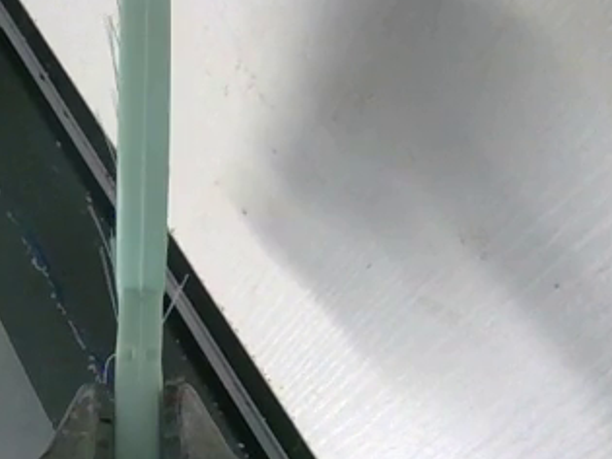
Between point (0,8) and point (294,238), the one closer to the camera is point (294,238).
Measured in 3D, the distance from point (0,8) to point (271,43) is 0.22m.
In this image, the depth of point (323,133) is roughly 0.31m.
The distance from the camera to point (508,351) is 0.27m.
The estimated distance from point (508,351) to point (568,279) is 0.03m.
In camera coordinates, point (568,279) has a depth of 0.25m.
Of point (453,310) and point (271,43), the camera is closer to point (453,310).
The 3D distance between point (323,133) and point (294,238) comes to 0.04m.
